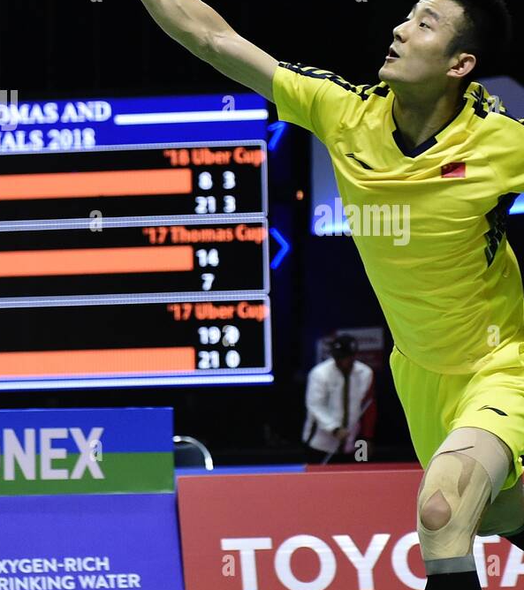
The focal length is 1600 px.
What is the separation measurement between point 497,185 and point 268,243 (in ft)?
20.3

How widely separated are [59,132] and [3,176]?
1.56ft

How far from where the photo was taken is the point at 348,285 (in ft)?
54.7

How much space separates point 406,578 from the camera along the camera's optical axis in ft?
24.6

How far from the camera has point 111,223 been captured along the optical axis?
1054 cm

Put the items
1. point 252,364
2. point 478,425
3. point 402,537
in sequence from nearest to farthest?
point 478,425, point 402,537, point 252,364

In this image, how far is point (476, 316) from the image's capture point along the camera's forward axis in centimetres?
443

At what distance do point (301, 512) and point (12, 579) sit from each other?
1369mm

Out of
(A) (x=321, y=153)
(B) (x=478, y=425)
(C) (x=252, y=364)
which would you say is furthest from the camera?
(A) (x=321, y=153)

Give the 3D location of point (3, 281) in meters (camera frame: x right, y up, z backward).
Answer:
(-1.70, 0.09, -10.67)

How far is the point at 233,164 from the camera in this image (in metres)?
10.4

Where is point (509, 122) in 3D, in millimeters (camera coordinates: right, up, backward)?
(687, 481, -4418)

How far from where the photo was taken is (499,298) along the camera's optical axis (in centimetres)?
449

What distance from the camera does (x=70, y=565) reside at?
754 centimetres

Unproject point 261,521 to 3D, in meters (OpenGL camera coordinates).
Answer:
(0.00, -1.07, -7.60)

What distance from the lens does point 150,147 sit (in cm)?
1052

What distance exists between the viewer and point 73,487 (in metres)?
7.73

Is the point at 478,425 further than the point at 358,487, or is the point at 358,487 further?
the point at 358,487

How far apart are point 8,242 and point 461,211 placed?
678 cm

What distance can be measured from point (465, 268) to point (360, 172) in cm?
39

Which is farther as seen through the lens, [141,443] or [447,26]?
[141,443]

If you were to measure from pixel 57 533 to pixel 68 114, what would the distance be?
382cm

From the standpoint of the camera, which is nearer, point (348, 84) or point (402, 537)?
point (348, 84)
